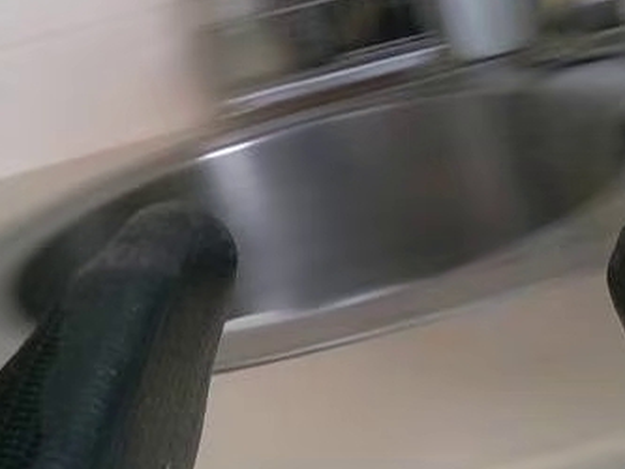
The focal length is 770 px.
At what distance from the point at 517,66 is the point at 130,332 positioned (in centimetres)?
56.7

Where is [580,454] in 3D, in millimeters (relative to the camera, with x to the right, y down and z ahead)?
(52, 43, 149)

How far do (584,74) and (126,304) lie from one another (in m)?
0.483

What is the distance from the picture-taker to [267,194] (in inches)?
24.10

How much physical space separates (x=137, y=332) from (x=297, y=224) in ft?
1.799

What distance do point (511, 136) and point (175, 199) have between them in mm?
256

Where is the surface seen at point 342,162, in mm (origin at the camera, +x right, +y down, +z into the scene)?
(25, -59, 617)

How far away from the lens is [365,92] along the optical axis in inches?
24.99

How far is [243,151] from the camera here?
60.7cm

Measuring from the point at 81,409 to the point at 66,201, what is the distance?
511 millimetres

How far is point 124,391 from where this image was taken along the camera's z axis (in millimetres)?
66

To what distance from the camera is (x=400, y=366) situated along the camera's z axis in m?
0.200

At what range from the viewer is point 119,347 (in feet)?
0.225

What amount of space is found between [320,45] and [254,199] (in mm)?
142

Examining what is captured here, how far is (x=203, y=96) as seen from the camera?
2.338 ft

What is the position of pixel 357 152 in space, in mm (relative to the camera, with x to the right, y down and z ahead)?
(37, -66, 615)

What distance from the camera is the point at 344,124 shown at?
24.13 inches

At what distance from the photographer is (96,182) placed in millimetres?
585
